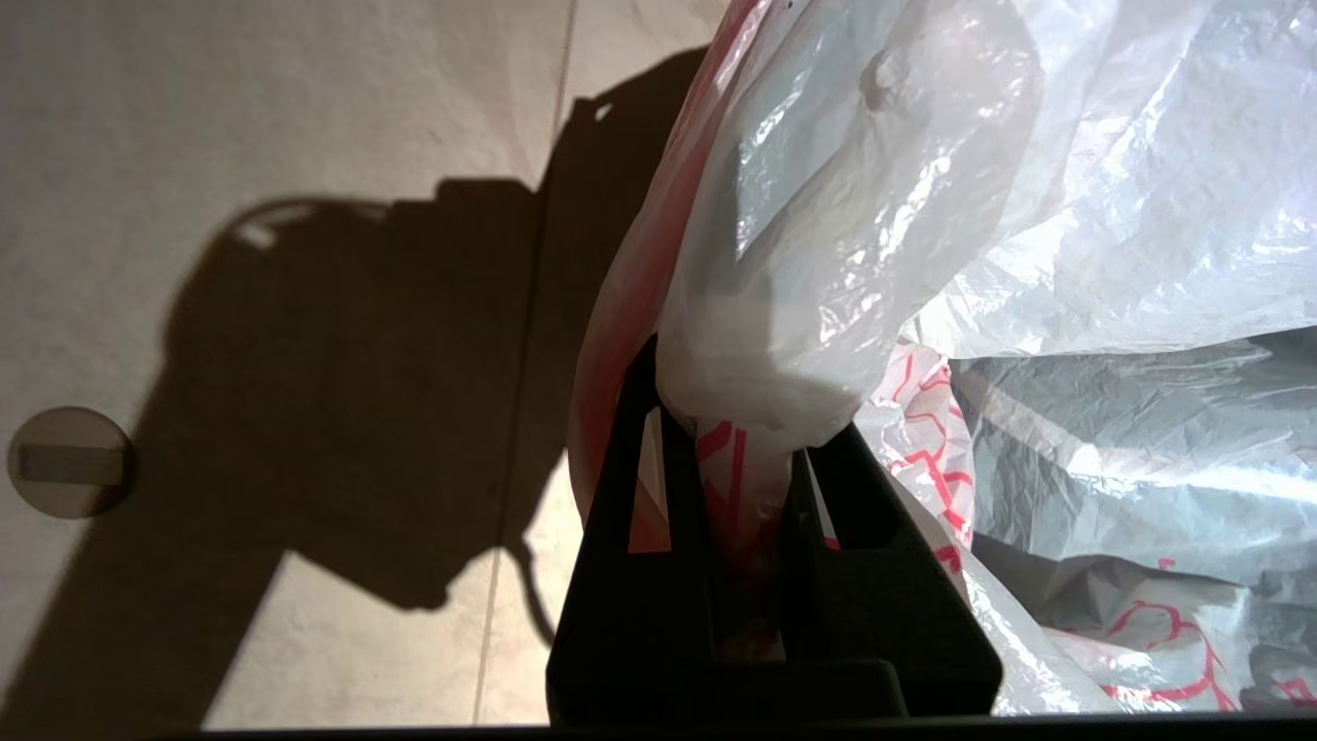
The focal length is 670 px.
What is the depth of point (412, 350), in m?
0.361
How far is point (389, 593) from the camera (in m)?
0.374
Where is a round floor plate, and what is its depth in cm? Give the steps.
Position in the image: (71, 461)
Edge pixels: (70, 406), (70, 520)
Size in pixels = 520 − 406 = 114 px
Real size ≈ 6.0 cm
Depth = focal length × real size ÷ size in pixels = 670 × 6.0 ÷ 114 = 35.3 cm
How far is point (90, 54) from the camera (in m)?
0.330
